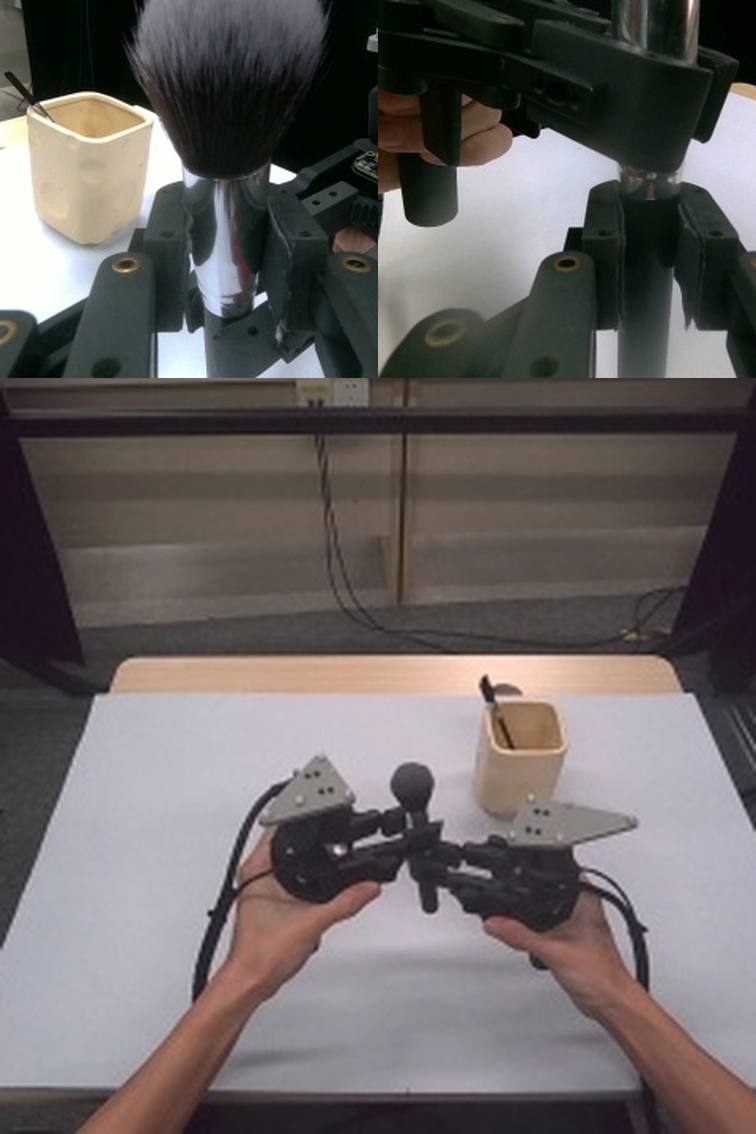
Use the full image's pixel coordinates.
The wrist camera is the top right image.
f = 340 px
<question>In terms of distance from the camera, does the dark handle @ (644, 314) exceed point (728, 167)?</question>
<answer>no</answer>
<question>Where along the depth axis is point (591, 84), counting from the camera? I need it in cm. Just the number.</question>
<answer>7.2</answer>
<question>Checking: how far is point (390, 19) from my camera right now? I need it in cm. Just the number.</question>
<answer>8.5</answer>
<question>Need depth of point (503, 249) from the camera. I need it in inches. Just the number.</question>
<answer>12.0</answer>
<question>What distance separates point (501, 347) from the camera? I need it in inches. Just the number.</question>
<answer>2.4</answer>
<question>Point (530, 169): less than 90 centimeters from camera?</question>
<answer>yes</answer>
